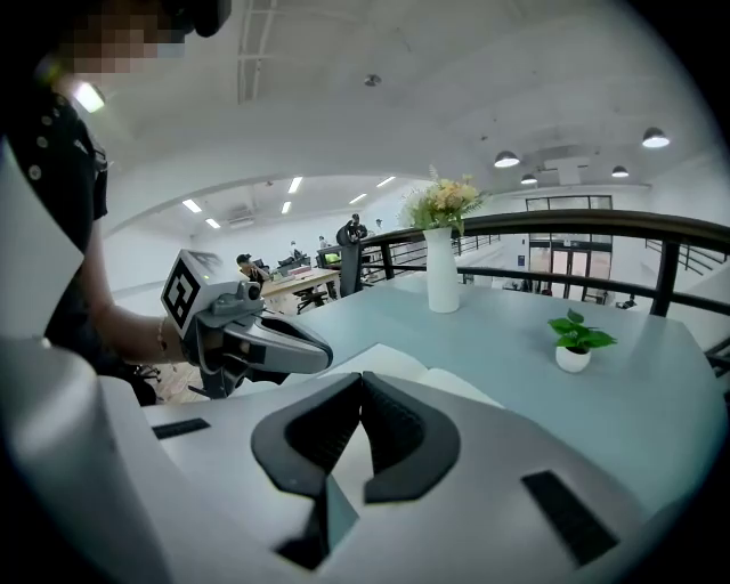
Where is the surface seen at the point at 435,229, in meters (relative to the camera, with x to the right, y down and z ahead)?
(0.179, -0.149, 0.411)

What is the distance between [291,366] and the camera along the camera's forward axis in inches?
5.80

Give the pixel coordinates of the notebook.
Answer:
[456,391]

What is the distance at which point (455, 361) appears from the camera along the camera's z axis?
287 millimetres

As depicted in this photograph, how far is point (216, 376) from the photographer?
128 millimetres

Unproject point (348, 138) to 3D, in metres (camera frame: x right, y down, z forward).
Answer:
(-0.273, -2.425, 2.273)

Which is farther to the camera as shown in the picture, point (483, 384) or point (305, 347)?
point (483, 384)

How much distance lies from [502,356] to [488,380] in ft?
0.233

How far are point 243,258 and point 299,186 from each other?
3098 mm

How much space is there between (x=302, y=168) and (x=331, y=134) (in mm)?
717

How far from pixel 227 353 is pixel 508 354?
0.428m

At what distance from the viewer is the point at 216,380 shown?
128 mm

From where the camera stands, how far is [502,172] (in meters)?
3.763

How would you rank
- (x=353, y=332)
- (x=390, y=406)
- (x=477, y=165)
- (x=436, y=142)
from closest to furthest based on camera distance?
(x=390, y=406) → (x=353, y=332) → (x=436, y=142) → (x=477, y=165)

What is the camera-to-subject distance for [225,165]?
66.27 inches

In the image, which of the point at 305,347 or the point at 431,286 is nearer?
the point at 305,347

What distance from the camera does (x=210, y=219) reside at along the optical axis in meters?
3.914

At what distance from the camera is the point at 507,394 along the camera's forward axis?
7.43 inches
